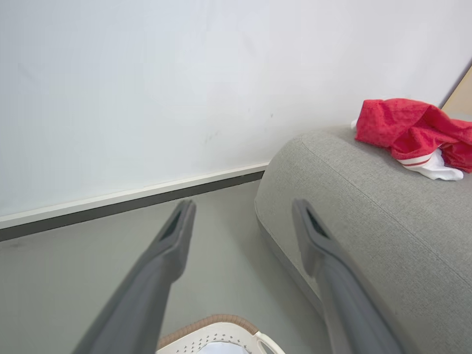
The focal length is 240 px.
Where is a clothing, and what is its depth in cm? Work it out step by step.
Pixel: (420, 130)
Edges: (424, 155), (434, 105)
Span in pixels = √((434 - 424)² + (155 - 105)²) = 51 px
Physical span ≈ 8.2 cm
Depth = focal length × physical span / span in pixels = 240 × 8.2 / 51 = 38.6 cm
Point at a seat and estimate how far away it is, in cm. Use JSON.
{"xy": [390, 236], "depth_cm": 35.2}
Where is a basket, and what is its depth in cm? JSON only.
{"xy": [213, 321], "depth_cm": 36.7}
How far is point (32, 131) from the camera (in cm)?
42.6
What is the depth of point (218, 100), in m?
0.596
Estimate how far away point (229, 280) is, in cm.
57.6
